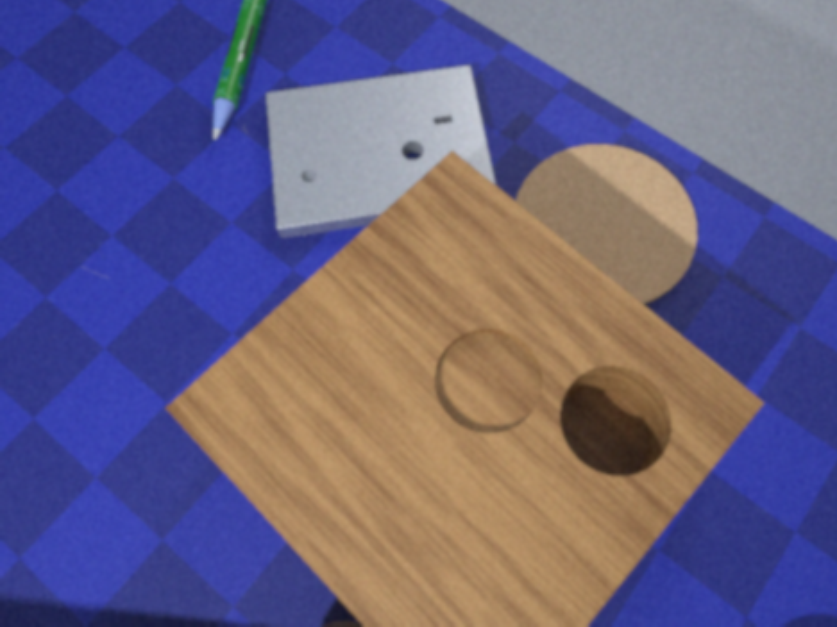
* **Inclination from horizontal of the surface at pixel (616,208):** 0 deg
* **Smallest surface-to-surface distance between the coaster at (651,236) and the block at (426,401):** 5 mm
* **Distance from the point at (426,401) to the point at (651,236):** 159 mm
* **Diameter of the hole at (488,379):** 40 mm
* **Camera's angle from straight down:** 20 deg
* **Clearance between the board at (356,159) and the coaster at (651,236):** 9 mm
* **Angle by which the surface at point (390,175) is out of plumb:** 90 deg
